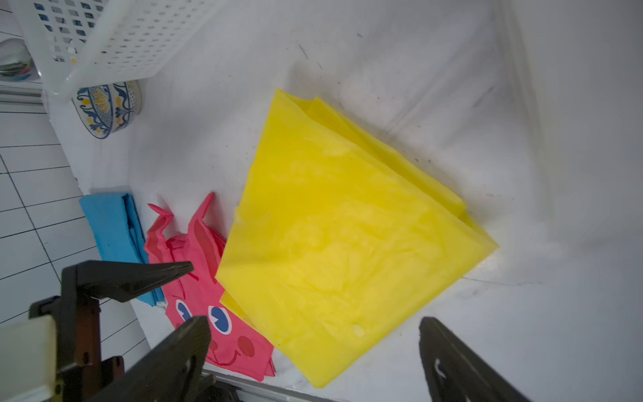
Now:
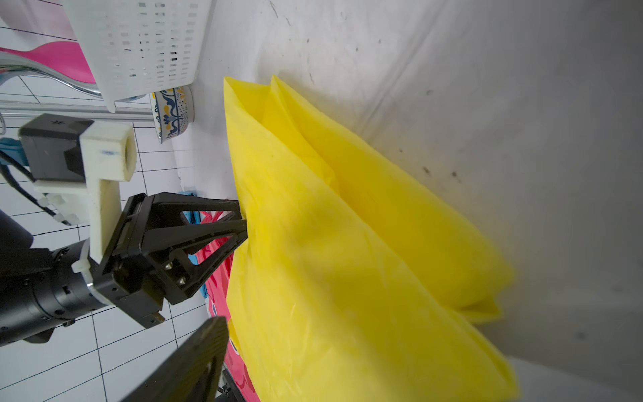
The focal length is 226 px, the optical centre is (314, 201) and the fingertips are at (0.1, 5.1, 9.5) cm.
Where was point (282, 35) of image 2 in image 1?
[313, 72]
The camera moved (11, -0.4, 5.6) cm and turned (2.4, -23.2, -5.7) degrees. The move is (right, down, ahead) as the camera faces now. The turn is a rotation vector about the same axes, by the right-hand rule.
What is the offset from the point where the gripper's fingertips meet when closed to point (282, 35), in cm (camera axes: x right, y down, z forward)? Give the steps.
In image 1: (313, 72)
Lens distortion: small
With the camera's turn undone = (313, 72) rotated by (-2.4, 23.2, 5.7) degrees = (422, 78)
Disparity in x = 422 − 282 = 140 px
Pixels from centre = 422 − 314 = 108 px
Depth = (focal length × move right − pixels from centre × move ahead) / disparity = (226 × 11 − 108 × 5.6) / 140 = (2486 − 604.8) / 140 = 1881.2 / 140 = 13.4 cm
Right of the camera ≈ -1.9 cm
Down from the camera ≈ -9.2 cm
Offset = (right, down, depth) − fingertips = (-1.9, -9.2, 13.4) − (0.1, 5.1, 9.5) = (-2.0, -14.3, 3.9) cm
Between the fingers? no
